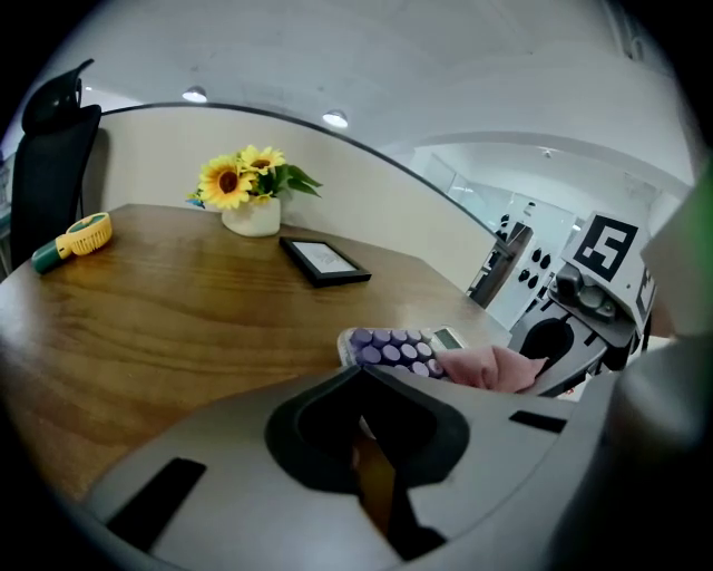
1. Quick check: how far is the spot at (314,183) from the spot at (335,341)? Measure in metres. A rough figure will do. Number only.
0.29
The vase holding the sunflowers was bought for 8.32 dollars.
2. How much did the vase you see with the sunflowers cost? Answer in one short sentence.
The vase cost 8.32 dollars.
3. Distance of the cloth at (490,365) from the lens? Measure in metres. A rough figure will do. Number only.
0.13
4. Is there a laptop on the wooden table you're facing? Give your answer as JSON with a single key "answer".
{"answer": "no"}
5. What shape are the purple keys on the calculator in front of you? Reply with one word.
Round
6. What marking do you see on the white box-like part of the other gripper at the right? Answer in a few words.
A black-and-white square fiducial marker
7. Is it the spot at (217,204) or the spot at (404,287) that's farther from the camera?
spot at (404,287)
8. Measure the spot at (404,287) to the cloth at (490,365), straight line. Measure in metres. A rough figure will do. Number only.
0.23
